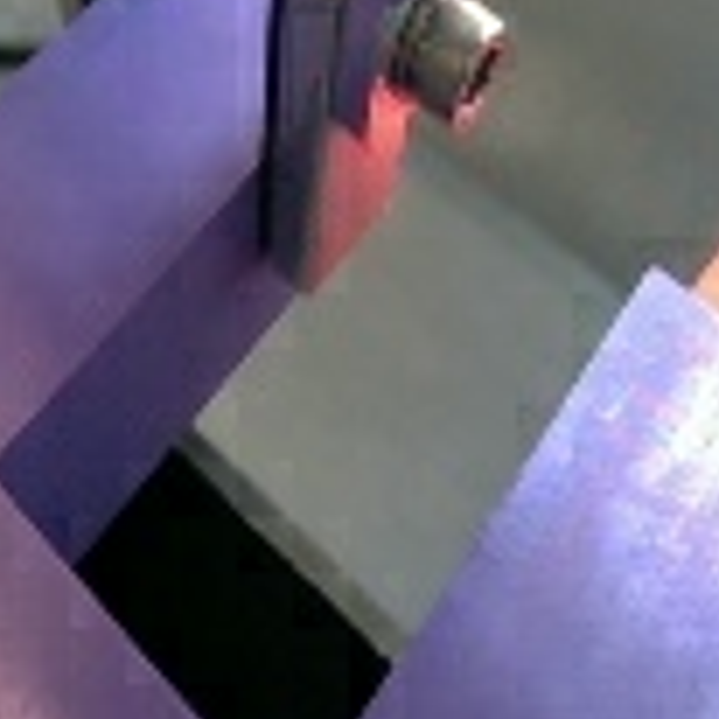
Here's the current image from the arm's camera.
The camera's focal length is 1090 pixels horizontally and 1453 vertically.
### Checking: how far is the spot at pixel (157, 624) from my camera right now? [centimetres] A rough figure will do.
around 15 centimetres

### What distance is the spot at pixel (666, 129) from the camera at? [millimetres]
around 537 millimetres

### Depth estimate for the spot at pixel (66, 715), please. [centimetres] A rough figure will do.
around 14 centimetres

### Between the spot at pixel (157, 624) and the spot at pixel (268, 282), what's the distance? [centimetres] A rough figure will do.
around 7 centimetres

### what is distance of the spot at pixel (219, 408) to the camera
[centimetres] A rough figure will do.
around 27 centimetres

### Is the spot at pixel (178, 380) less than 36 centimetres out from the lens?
yes

